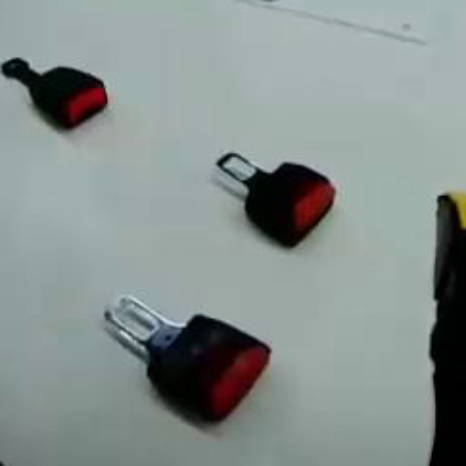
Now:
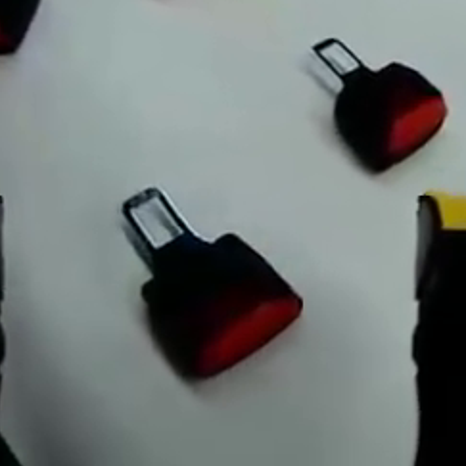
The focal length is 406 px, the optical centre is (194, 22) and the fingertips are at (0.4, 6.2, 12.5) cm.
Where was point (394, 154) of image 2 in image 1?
[301, 230]
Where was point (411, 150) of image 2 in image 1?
[313, 225]
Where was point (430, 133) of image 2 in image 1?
[325, 210]
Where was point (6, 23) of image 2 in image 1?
out of view
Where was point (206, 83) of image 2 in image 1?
[134, 207]
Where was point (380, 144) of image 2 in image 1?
[289, 225]
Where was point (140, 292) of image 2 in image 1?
[145, 375]
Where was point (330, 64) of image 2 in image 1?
[233, 174]
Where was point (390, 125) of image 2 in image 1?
[294, 209]
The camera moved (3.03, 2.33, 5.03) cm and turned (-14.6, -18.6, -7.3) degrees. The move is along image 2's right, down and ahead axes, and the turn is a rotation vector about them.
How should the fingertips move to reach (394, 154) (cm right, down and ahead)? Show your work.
In image 1: (301, 230)
Lens distortion: too large to triangulate
Estimated depth ~ 17.1 cm
Right of the camera ~ 9.6 cm
Down from the camera ~ 6.3 cm
From the fingertips = (right, down, depth) - fingertips = (9.6, 6.3, 17.1) - (0.4, 6.2, 12.5) = (9.2, 0.1, 4.6) cm
Would the fingertips close on that exact spot? no
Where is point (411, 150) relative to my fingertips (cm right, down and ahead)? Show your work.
In image 1: (313, 225)
Lens distortion: too large to triangulate
Estimated depth ~ 17.7 cm
Right of the camera ~ 11.0 cm
Down from the camera ~ 6.5 cm
From the fingertips = (right, down, depth) - fingertips = (11.0, 6.5, 17.7) - (0.4, 6.2, 12.5) = (10.6, 0.3, 5.2) cm
Would the fingertips close on that exact spot? no
